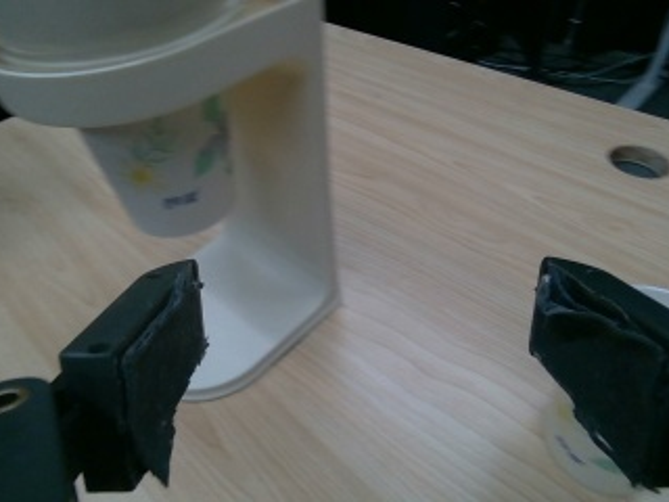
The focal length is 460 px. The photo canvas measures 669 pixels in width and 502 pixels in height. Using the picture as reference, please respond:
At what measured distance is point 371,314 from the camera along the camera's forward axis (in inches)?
11.57

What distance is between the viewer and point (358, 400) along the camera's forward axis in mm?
255

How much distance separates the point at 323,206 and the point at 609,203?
25.1 cm

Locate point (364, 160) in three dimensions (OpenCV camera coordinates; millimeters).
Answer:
(27, -82, 410)

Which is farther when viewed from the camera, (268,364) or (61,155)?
(61,155)

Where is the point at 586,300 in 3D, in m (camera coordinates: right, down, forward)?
(0.044, 0.009, 0.080)

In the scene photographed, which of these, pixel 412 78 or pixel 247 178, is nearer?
pixel 247 178

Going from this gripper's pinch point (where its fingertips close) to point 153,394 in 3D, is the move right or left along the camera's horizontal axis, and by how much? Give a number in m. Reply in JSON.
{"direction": "left", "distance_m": 0.036}

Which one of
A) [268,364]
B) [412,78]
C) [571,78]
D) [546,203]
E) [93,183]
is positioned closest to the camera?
[268,364]

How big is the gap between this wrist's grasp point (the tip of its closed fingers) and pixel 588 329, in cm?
5.1

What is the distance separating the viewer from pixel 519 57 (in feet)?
6.191

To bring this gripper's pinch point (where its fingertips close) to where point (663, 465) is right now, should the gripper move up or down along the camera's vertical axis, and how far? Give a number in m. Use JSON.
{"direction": "down", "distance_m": 0.025}

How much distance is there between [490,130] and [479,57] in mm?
1655

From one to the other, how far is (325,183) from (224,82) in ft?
0.284

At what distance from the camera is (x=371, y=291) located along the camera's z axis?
1.008 ft

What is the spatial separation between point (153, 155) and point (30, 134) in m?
0.394

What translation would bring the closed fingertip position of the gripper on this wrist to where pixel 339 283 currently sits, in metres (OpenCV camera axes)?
(-0.004, 0.016, 0.200)

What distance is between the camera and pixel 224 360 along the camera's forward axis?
262mm

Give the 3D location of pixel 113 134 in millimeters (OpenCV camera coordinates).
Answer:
(-81, -43, 165)

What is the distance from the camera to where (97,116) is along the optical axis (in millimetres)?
141

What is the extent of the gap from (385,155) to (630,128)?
0.233 meters

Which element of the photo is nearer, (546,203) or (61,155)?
(546,203)

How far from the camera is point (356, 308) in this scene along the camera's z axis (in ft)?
0.976

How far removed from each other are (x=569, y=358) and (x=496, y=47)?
6.948 ft

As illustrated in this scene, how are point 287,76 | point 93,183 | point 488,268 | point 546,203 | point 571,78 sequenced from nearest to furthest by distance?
point 287,76, point 488,268, point 546,203, point 93,183, point 571,78

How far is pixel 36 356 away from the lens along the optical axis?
0.926 ft

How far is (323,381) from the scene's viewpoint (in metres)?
0.263
